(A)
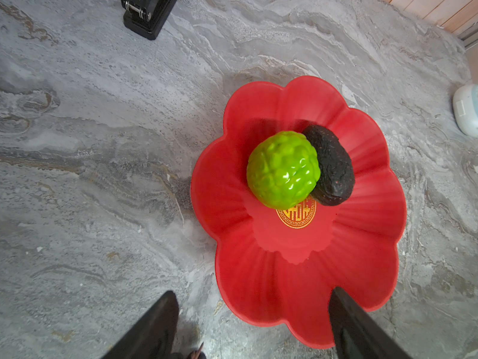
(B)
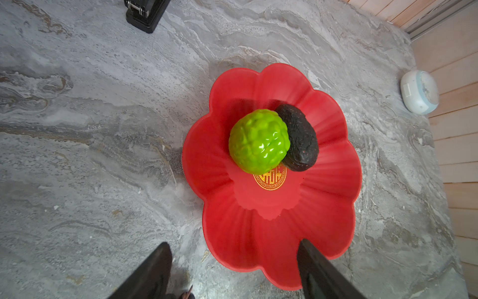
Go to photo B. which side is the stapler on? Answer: Left
